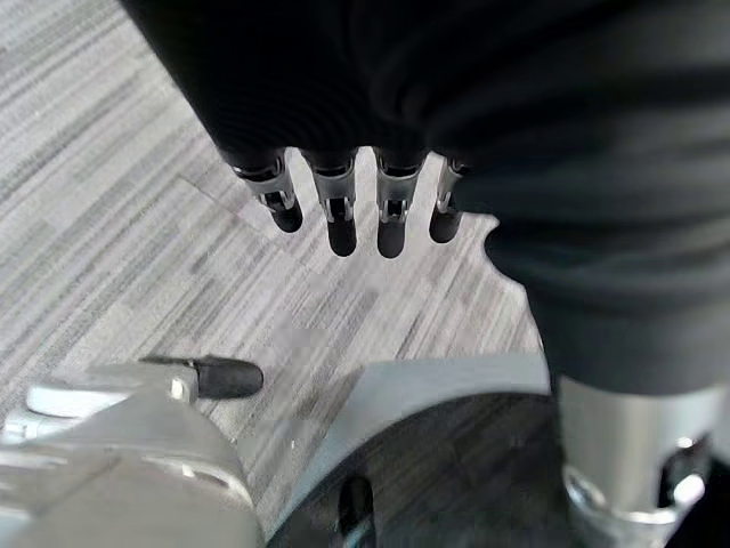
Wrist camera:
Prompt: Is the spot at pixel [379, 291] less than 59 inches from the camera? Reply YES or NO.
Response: YES

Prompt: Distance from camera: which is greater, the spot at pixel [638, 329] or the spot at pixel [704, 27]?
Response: The spot at pixel [638, 329]

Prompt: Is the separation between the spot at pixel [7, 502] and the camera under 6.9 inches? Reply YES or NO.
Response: YES

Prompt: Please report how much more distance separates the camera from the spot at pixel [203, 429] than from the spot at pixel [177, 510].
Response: 2.7 inches

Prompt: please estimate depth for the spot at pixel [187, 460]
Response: 6.4 inches

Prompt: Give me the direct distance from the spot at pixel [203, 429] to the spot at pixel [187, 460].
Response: 1.6 inches

